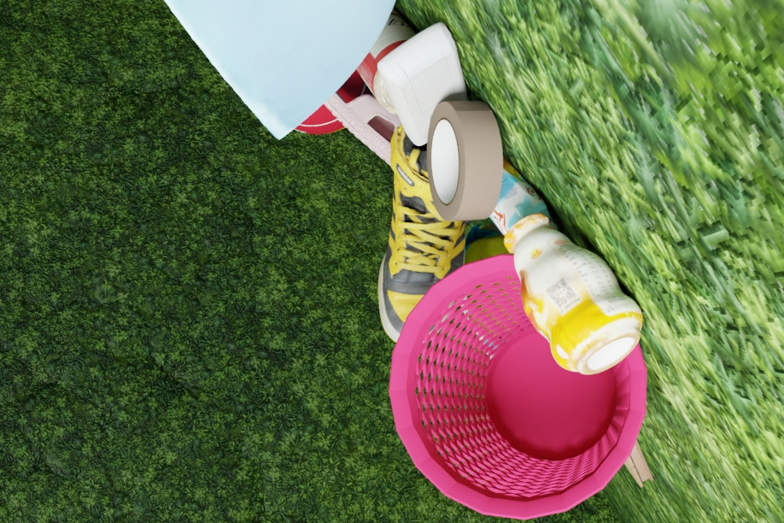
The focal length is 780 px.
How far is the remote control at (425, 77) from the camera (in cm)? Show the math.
Edge pixels: (379, 103), (454, 40)
True span parallel to the image plane ≈ 7.8 cm
Span in pixels = √((454 - 379)² + (103 - 40)²) = 98 px
Distance = focal length · true span / span in pixels = 780 · 7.8 / 98 = 62.1 cm
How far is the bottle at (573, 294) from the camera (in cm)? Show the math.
Edge pixels: (514, 224), (619, 362)
True span parallel to the image plane ≈ 11.4 cm
Span in pixels = √((619 - 514)² + (362 - 224)²) = 173 px
Distance = focal length · true span / span in pixels = 780 · 11.4 / 173 = 51.4 cm
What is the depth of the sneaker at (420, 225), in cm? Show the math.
Edge pixels: (404, 129), (387, 334)
True span parallel to the image plane ≈ 19.8 cm
Span in pixels = √((404 - 387)² + (334 - 129)²) = 206 px
Distance = focal length · true span / span in pixels = 780 · 19.8 / 206 = 75.0 cm
